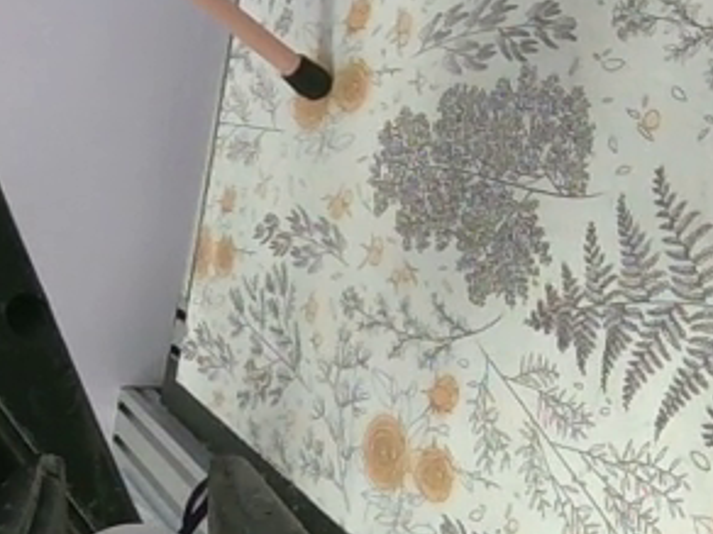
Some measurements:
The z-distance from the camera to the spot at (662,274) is 43 cm.
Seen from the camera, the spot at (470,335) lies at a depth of 51 cm.
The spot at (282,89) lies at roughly 67 cm from the camera.
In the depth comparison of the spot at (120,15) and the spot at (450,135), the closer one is the spot at (450,135).
